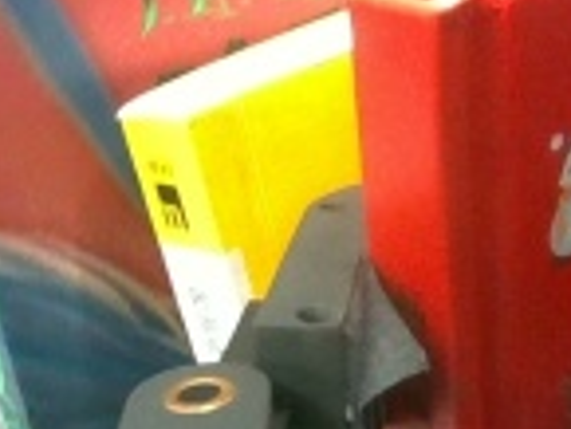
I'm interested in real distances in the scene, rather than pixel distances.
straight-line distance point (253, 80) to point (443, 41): 57 mm
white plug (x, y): not visible
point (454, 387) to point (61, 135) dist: 73 mm
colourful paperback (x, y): (88, 53)
